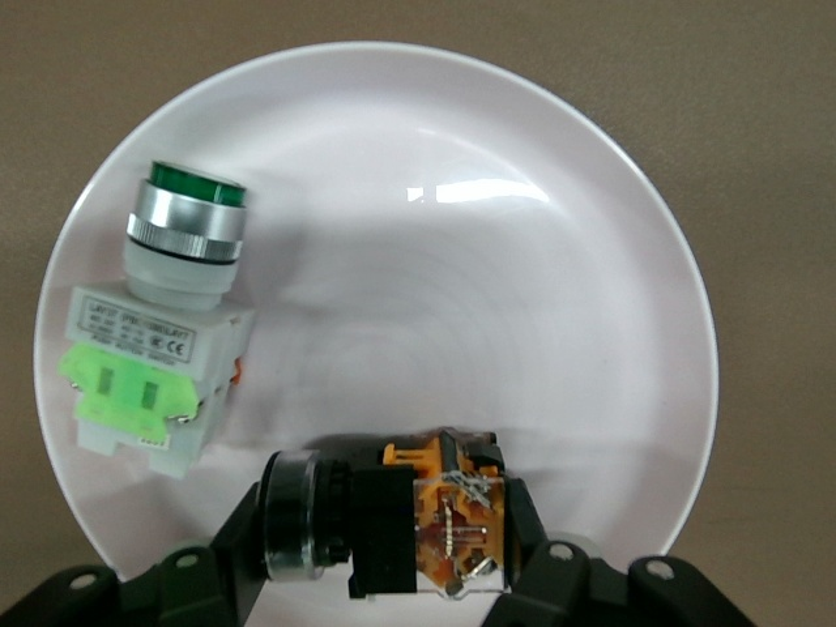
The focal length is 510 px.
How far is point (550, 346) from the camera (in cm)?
14.8
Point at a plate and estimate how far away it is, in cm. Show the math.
Location: (463, 261)
Endpoints: (37, 312), (707, 302)
Size in pixels = sqrt((707 - 37)^2 + (312 - 302)^2) = 670 px
True size ≈ 17.5 cm
Distance from the camera = focal length * true size / size in pixels = 510 * 17.5 / 670 = 13.3 cm
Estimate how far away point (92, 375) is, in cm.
12.5
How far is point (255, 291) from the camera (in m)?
0.148
